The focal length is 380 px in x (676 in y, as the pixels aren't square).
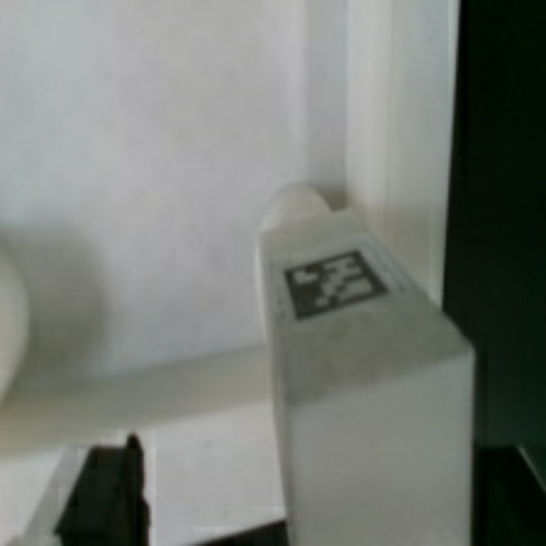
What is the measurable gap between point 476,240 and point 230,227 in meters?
0.100

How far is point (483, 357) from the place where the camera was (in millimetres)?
168

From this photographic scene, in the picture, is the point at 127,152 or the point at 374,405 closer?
the point at 374,405

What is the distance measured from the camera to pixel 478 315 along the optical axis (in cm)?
16.4

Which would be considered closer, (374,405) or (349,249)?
(374,405)

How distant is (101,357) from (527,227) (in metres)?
0.173

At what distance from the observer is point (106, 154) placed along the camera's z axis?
0.437 feet

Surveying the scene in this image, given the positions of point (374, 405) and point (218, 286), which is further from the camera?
point (218, 286)

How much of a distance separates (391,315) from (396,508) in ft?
0.070

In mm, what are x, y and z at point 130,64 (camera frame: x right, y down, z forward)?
(-49, -39, 129)

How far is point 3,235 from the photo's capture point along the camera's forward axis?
133 mm

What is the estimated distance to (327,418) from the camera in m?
0.065

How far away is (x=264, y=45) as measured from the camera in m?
0.134

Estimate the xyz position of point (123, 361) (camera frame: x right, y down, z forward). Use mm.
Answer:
(-58, 20, 145)

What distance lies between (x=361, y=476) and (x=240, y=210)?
0.086 metres

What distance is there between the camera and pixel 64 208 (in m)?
0.134

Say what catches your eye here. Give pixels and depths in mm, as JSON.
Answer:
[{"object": "leg", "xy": [361, 366], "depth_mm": 69}]

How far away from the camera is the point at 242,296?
0.484ft
